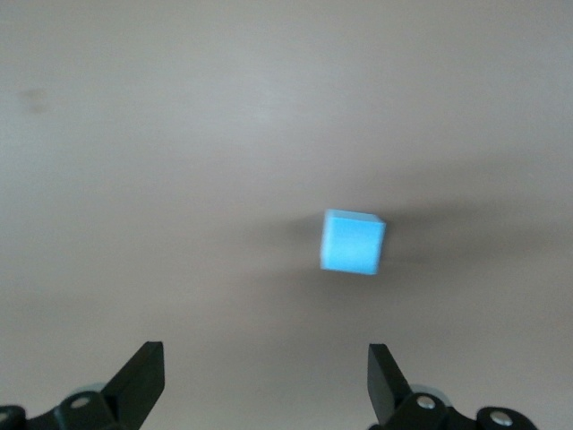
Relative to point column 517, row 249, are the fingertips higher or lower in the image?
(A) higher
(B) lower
(B) lower
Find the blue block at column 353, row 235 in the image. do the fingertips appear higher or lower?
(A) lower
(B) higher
(A) lower
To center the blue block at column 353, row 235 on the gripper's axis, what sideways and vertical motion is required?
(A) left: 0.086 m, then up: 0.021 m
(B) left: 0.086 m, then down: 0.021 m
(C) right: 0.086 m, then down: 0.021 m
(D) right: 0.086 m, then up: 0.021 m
(D) right: 0.086 m, then up: 0.021 m
